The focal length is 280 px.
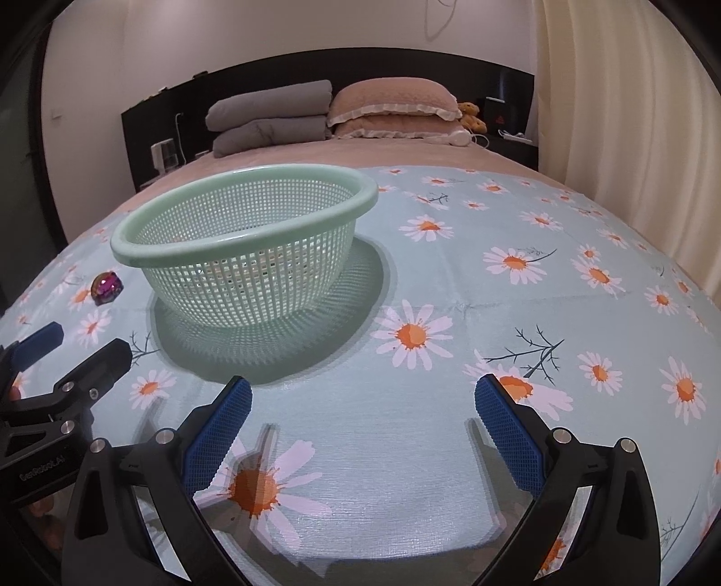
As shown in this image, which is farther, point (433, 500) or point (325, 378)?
point (325, 378)

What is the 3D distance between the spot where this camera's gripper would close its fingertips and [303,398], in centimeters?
3.7

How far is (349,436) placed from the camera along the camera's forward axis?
4.81 inches

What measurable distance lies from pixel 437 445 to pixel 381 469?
2.9cm

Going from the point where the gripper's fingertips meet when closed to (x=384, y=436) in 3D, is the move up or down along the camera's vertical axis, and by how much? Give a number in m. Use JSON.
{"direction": "down", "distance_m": 0.029}

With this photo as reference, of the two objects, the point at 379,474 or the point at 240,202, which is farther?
the point at 240,202

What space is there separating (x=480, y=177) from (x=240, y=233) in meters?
0.526

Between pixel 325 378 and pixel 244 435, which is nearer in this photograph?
pixel 244 435

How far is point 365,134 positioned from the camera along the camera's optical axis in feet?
3.851

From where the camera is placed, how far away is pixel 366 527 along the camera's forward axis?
3.30 inches

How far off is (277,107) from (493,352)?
1.362 metres

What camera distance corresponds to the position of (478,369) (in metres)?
0.152

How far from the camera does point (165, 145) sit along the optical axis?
1.197m

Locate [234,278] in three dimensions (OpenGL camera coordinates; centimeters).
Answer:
(-6.3, 1.1, -13.0)

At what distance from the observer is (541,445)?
2.35 inches

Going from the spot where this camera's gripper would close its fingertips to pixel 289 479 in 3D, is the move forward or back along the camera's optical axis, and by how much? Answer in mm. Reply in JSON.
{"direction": "back", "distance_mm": 27}

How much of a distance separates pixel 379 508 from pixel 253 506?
0.180 ft

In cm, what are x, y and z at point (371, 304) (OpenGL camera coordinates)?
(0.8, -0.3, -19.6)

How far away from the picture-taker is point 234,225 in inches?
10.84

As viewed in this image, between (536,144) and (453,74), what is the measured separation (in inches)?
26.28

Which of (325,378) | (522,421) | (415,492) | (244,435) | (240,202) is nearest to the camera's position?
(522,421)

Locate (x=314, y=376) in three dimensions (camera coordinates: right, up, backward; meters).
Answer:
(-0.026, -0.044, -0.153)

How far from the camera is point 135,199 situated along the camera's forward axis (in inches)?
25.87

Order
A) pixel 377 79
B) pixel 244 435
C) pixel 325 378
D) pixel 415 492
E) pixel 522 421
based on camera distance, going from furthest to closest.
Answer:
1. pixel 377 79
2. pixel 325 378
3. pixel 244 435
4. pixel 415 492
5. pixel 522 421

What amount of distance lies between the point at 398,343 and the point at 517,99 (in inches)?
79.63

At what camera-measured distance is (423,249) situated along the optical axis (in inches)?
9.87

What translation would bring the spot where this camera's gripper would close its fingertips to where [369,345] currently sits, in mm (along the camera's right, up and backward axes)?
(5, 8, -41)
